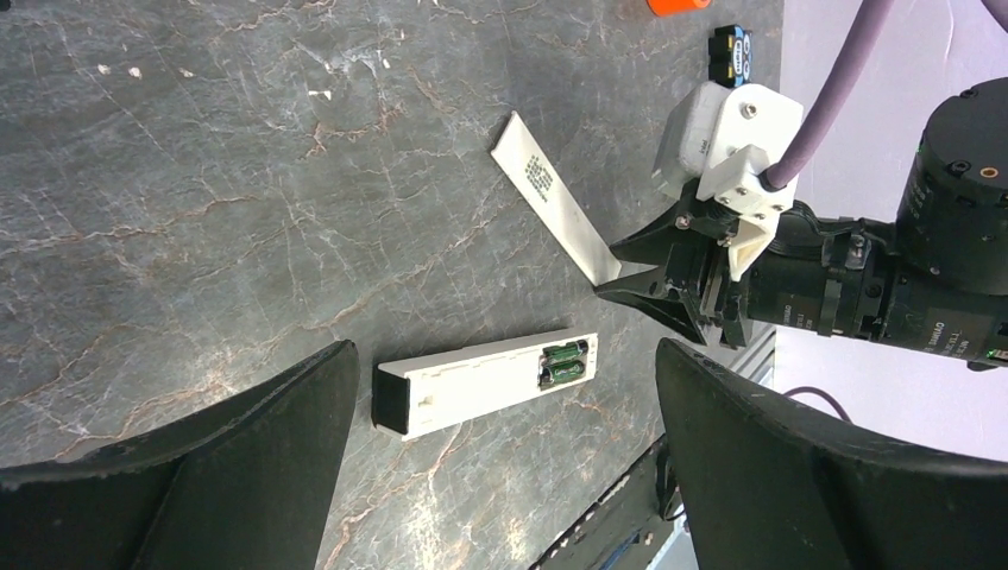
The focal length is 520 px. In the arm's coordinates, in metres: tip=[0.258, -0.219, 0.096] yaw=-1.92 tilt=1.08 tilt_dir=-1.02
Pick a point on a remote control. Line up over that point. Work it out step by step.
Remote control: at (476, 382)
Going straight down, the gripper lands at: (340, 317)
Gap right in the image ~ 0.055 m
Gap up in the image ~ -0.036 m
Image right, in the arm's axes = (cos(yaw), sin(yaw)) = (cos(-1.92), sin(-1.92)) = (-0.342, -0.940)
Image up, in the arm's axes = (-sin(yaw), cos(yaw)) = (0.940, -0.342)
Move = gap right * image right + gap up * image up = 0.055 * (-0.342, -0.940) + (-0.036) * (0.940, -0.342) = (-0.053, -0.039) m
Goal = tip + move = (0.258, -0.219) + (-0.053, -0.039) = (0.205, -0.258) m
Length of the move = sqrt((-0.053)**2 + (-0.039)**2) = 0.066 m
Lined up to begin with (within 0.02 m)? 0.066 >= 0.02, so no
